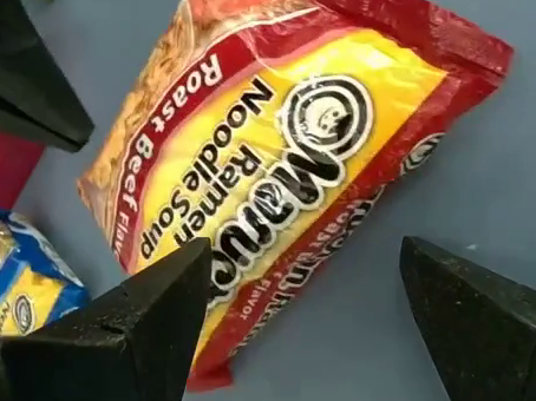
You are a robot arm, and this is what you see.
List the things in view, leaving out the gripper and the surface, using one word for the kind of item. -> Packets
how much left or right till im lined up with the red-trimmed Roast Beef noodle packet near (x=281, y=148)
Measure in inches. -> Left by 0.4 inches
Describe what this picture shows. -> A red and yellow packet of Maruchan roast beef flavor ramen lies on a blue-gray surface between dark gripper fingers, with part of a blue and yellow packet at the left edge.
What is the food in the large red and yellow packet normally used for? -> Making noodle soup
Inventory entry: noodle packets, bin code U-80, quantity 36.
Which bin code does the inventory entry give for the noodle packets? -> The bin code is U-80.
